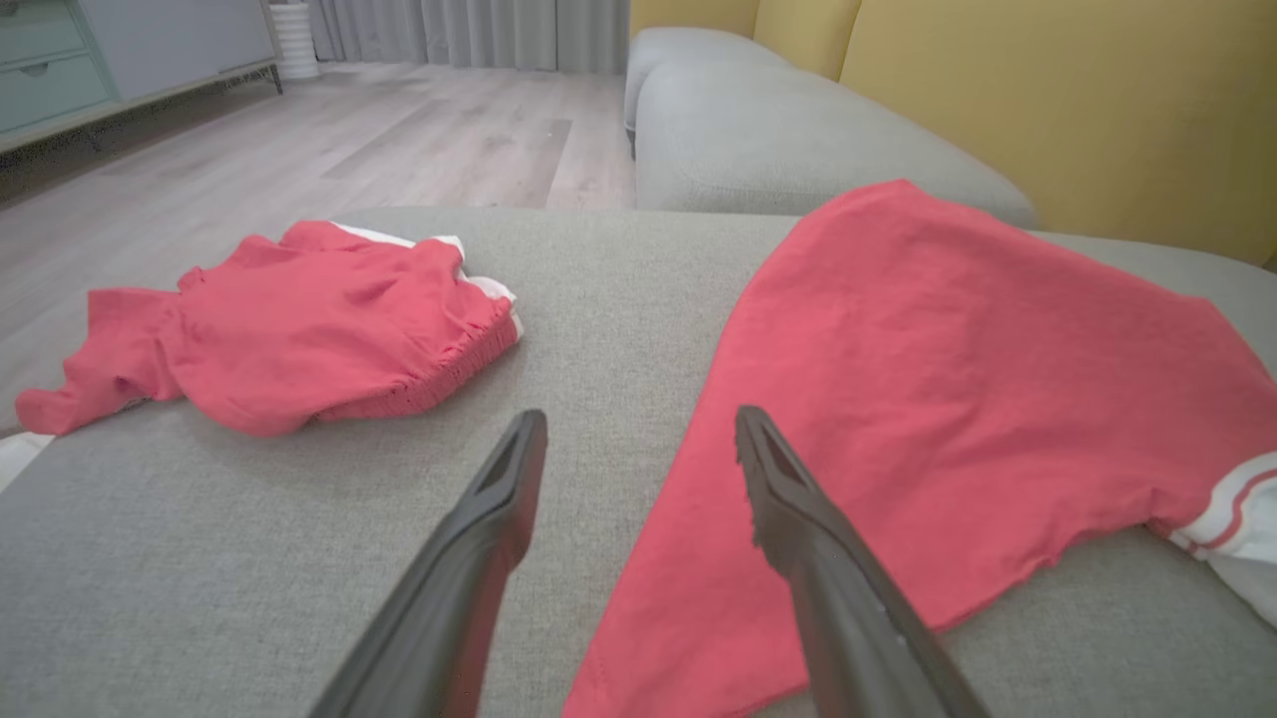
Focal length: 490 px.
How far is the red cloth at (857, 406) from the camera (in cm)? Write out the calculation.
Actual span ~ 20.3 cm
Edge pixels: (785, 240), (953, 624)
Apparent span = sqrt((953 - 785)**2 + (624 - 240)**2) = 419 px
Depth = focal length * actual span / apparent span = 490 * 20.3 / 419 = 23.7 cm
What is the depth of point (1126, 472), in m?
0.222
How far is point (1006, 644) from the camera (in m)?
0.181
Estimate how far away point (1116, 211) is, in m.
0.648
